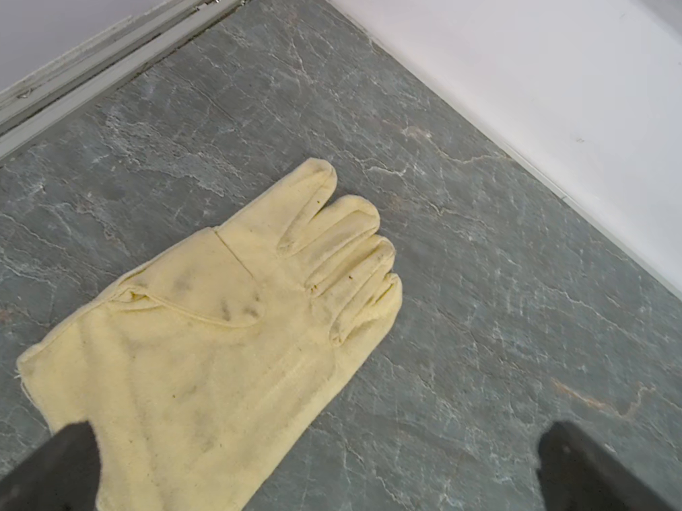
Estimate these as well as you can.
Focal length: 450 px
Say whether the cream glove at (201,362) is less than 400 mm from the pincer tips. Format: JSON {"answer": true}
